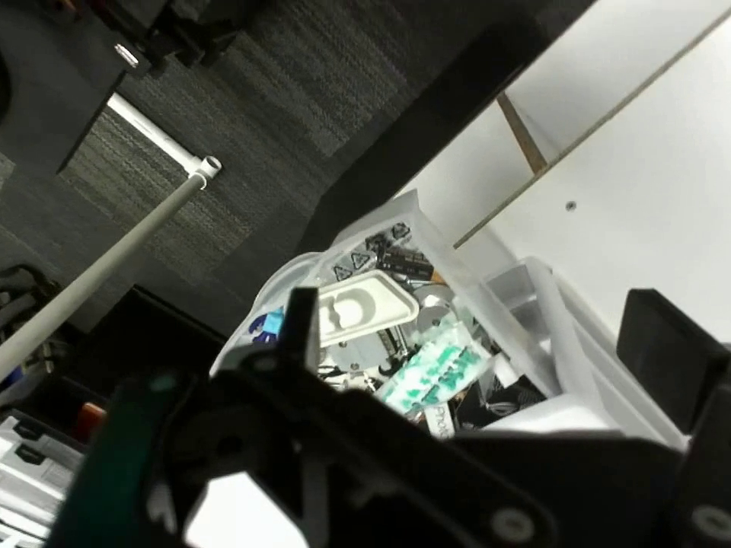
Weighing the green-and-white packet seen at <437, 372> against the spot at pixel <519, 212> for camera distance, the nearer is the green-and-white packet seen at <437, 372>.
Weighing the spot at pixel <295, 240> against the cream moulded tray seen at <370, 304> for camera distance, the nearer is the cream moulded tray seen at <370, 304>.
Weighing the spot at pixel <103, 269> against the spot at pixel <615, 395> for camera distance, the nearer is the spot at pixel <615, 395>.
Weighing the spot at pixel <178, 458> against the spot at pixel <295, 227> for camera distance, the nearer is the spot at pixel <178, 458>.
Looking through the camera, the spot at pixel <696, 267> is about 43cm away.
